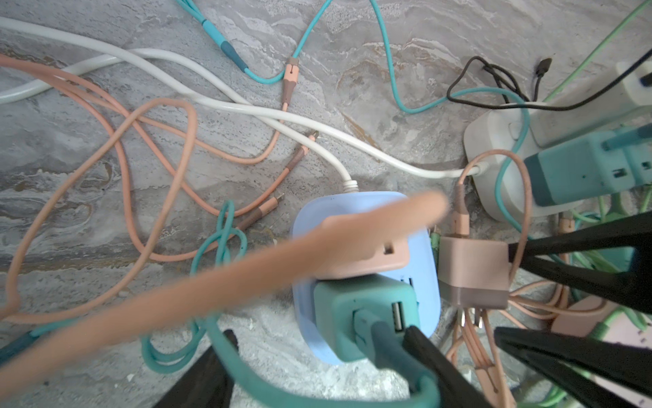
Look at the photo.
1. If the white power strip seen at (492, 132) were slid straight toward the teal adapter seen at (377, 293), would it move left or right across the image?
left
2. Towing the teal adapter seen at (377, 293) and the white power strip seen at (492, 132) away from the lens together, is the white power strip seen at (492, 132) the trailing one?
no
3. When painting this scene from back to front, would the teal adapter seen at (377, 293) be painted after the white power strip seen at (492, 132)?
yes
4. If y grows downward from the top of the photo, does the teal adapter seen at (377, 293) have a smaller y than the white power strip seen at (492, 132)?
no
5. If this photo were rotated a quarter turn clockwise, which part would the white power strip seen at (492, 132) end up in, bottom or top?
bottom
